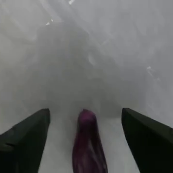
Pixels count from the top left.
Operator: Relative to the gripper's current aim, how far over and up or down is the small dark purple eggplant at 87,141? Report lengths in centimetres.
Robot: That's 0.1cm to the right and 1.5cm down.
Operator: What's the camera's distance to the small dark purple eggplant at 87,141? Report lengths in centimetres.
Robot: Close to 10.4cm.
